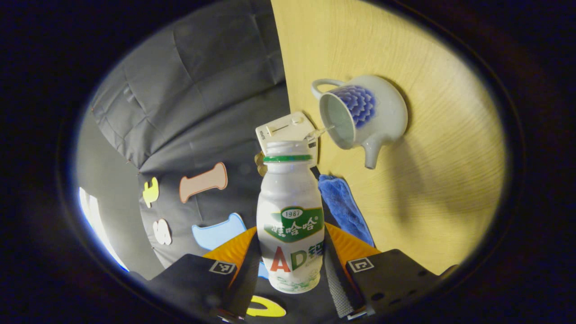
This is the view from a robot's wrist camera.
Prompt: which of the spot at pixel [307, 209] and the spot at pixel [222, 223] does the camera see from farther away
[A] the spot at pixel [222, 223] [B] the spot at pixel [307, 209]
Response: A

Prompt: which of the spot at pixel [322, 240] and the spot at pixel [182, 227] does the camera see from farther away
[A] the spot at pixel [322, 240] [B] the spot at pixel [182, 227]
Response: B

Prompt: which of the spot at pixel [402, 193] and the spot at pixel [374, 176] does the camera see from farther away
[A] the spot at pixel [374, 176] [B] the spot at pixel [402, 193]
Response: A

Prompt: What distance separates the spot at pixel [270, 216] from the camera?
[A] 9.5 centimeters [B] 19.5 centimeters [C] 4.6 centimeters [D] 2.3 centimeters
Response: A

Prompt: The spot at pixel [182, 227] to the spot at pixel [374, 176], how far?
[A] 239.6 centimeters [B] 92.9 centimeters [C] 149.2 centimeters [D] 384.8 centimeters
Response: B

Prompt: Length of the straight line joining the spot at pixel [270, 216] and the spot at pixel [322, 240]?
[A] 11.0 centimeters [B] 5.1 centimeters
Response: B

